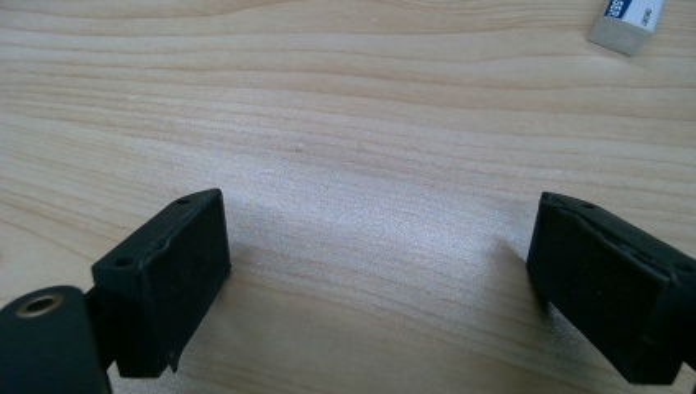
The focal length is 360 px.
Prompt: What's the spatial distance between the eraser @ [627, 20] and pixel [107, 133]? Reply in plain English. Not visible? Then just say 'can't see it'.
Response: Somewhere around 190 mm.

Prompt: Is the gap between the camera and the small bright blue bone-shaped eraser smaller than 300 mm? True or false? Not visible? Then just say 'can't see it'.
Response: can't see it

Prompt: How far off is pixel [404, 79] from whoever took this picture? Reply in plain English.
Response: It's roughly 131 mm from the lens.

